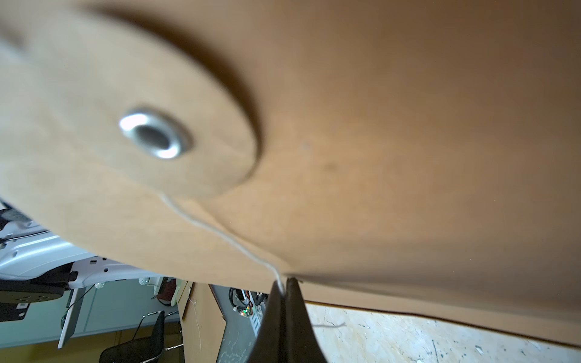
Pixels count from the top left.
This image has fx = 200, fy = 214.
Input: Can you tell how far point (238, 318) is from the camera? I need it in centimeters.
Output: approximately 53.4 cm
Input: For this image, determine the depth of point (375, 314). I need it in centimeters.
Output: approximately 28.0 cm
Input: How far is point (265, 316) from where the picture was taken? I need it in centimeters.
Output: approximately 7.0 cm
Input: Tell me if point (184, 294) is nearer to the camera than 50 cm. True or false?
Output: false
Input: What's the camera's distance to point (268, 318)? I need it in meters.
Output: approximately 0.069 m
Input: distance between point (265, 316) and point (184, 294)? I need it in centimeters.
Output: approximately 99.0 cm
